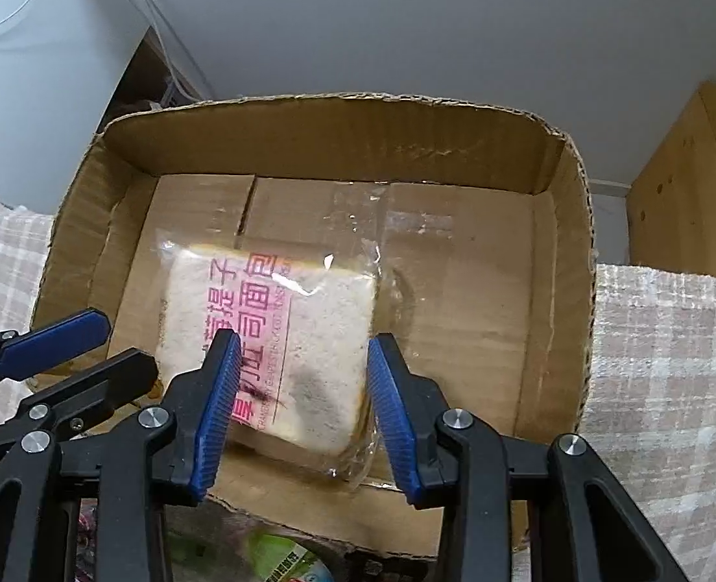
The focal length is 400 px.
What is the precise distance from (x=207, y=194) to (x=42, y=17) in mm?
438

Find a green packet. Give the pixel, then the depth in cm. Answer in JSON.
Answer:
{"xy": [290, 564], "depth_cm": 16.1}

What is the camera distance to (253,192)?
0.225 m

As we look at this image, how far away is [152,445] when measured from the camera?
0.069m

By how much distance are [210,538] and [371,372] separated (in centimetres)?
16.4

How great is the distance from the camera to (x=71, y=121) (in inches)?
16.48

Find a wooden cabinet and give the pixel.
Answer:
[699,194]

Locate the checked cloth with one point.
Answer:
(699,388)

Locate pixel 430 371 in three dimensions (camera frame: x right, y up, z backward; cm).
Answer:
(3.4, -3.8, -18.4)

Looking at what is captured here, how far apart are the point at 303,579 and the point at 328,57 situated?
684 mm

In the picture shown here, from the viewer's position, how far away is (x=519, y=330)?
0.180 metres

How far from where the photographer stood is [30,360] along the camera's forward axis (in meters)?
0.125

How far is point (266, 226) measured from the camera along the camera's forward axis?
0.720ft

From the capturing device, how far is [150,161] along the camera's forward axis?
0.224m

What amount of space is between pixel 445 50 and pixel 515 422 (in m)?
0.570

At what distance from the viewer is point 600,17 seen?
0.389 metres

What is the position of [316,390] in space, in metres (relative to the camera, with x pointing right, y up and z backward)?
(-0.016, -0.041, -0.159)

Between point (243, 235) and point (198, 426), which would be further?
point (243, 235)

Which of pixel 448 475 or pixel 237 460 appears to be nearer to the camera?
pixel 448 475
